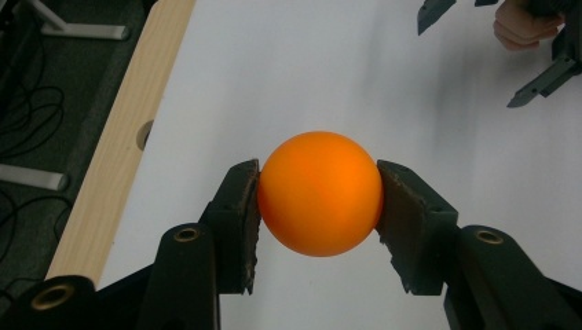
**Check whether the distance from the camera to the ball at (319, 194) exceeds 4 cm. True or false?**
true

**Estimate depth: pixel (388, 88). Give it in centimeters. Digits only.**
36.0

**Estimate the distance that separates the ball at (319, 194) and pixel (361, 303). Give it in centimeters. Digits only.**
26.9

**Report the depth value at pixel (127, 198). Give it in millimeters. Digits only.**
403

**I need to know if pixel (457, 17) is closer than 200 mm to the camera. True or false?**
false

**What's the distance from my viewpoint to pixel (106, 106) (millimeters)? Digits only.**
1294

